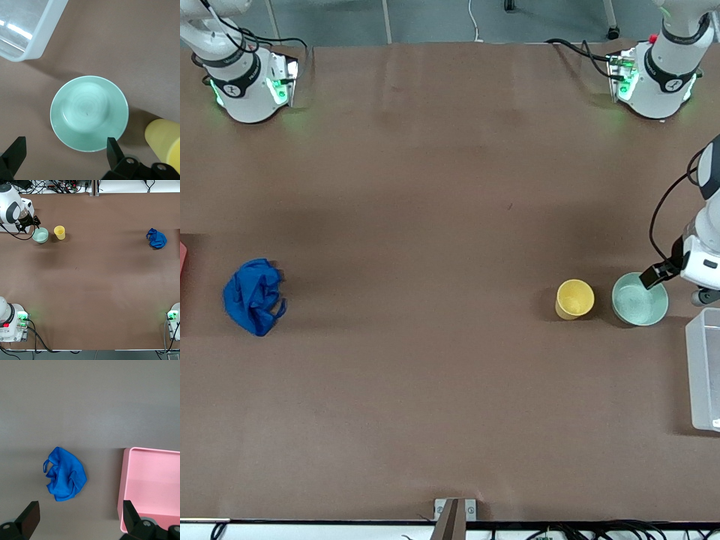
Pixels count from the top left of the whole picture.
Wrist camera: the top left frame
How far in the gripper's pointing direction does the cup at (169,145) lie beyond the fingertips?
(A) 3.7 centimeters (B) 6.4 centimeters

(A) 3.7 centimeters

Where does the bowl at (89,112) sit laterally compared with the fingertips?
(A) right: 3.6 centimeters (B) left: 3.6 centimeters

(A) right: 3.6 centimeters

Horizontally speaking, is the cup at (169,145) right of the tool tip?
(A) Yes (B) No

(A) Yes

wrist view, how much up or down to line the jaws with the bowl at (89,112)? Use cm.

up: 1.5 centimeters

